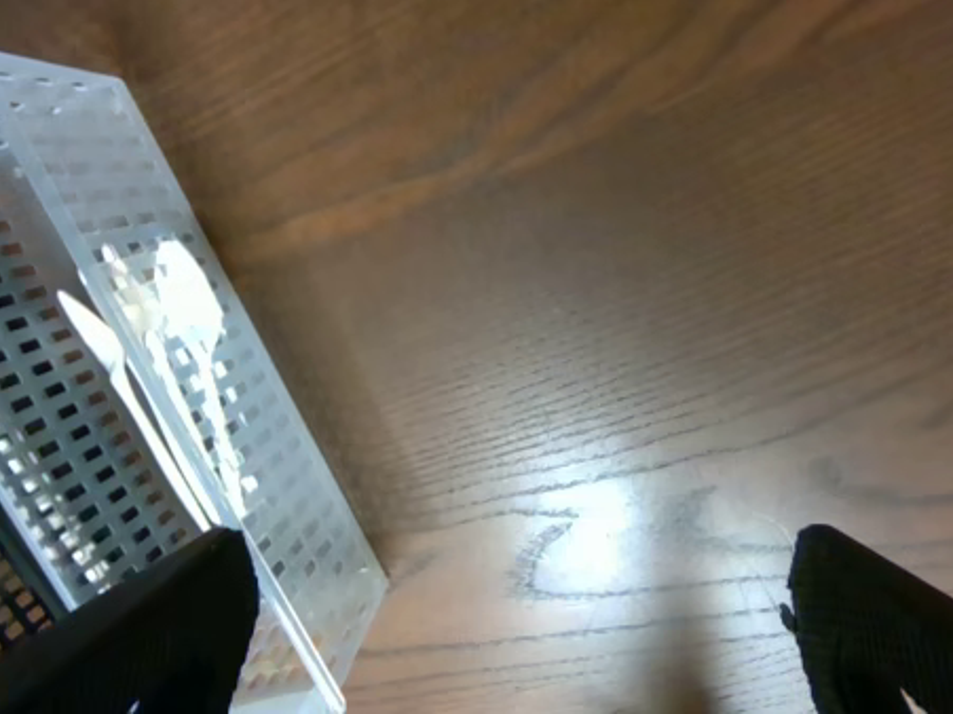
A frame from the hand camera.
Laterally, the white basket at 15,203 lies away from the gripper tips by 11.0 in to the left.
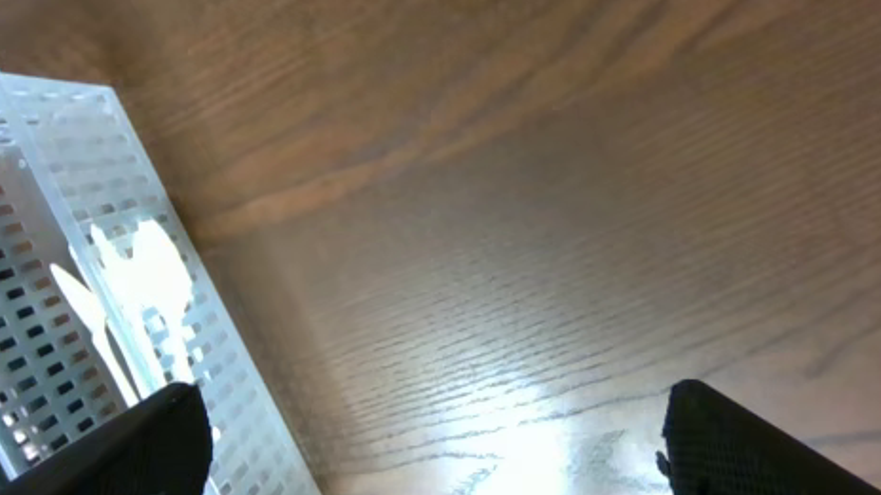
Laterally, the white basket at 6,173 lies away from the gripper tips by 11.0 in to the left.
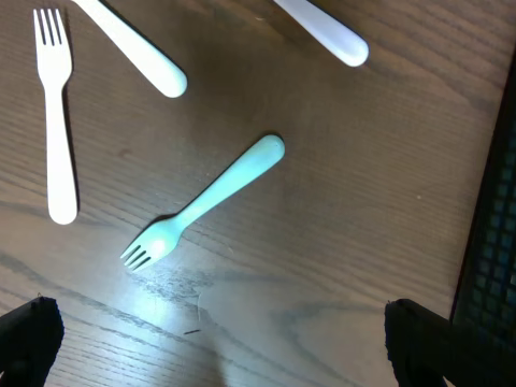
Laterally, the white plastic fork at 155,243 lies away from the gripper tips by 1.9 in to the left.
